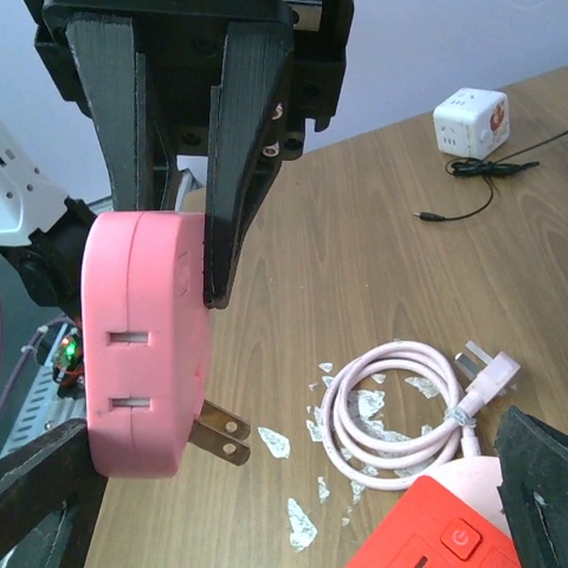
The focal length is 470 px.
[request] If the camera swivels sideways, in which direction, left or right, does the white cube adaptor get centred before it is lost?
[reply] Right.
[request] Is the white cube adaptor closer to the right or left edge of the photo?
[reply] Right.
